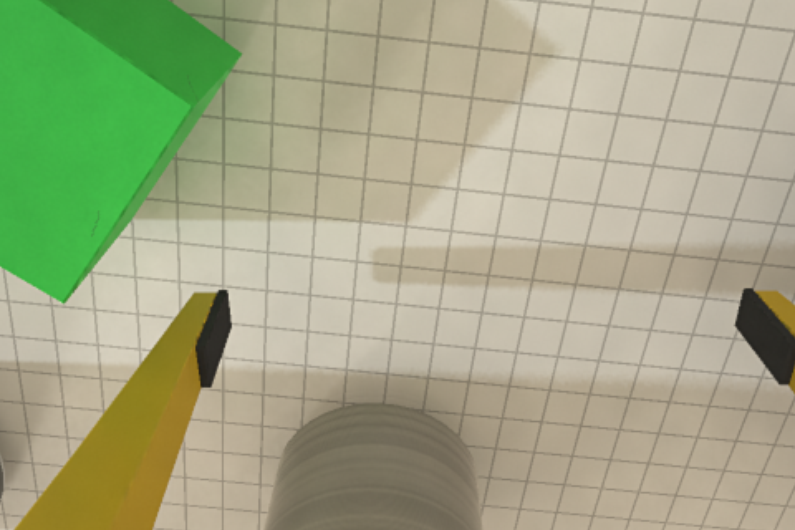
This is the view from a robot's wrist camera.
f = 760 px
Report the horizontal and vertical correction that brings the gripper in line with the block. 66 mm to the left and 45 mm up in the gripper frame.
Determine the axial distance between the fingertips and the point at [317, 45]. Estimated 18 mm.
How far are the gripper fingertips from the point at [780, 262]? 65 mm.
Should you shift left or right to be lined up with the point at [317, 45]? Left, no doubt.
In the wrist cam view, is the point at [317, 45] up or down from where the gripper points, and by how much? Moving 46 mm up aligns it.
